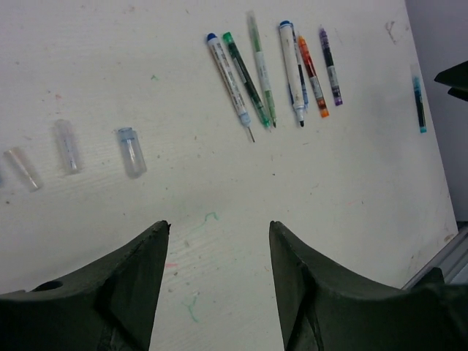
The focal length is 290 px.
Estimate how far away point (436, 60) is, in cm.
60.2
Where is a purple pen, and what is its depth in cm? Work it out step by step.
Pixel: (324, 39)
Edge pixels: (321, 27), (339, 104)
Span in pixels = √((339 - 321)² + (104 - 27)²) = 79 px
Actual span ≈ 11.8 cm
Depth = focal length · actual span / span in pixels = 290 · 11.8 / 79 = 43.3 cm
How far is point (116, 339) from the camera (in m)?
0.080
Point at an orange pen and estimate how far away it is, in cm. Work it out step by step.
Pixel: (303, 47)
Edge pixels: (299, 36), (325, 116)
Span in pixels = √((325 - 299)² + (116 - 36)²) = 84 px
Actual span ≈ 11.4 cm
Depth = focal length · actual span / span in pixels = 290 · 11.4 / 84 = 39.4 cm
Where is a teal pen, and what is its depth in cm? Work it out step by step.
Pixel: (232, 49)
Edge pixels: (225, 33), (268, 127)
Span in pixels = √((268 - 225)² + (127 - 33)²) = 103 px
Actual span ≈ 11.6 cm
Depth = focal length · actual span / span in pixels = 290 · 11.6 / 103 = 32.7 cm
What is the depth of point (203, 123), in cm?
29.8
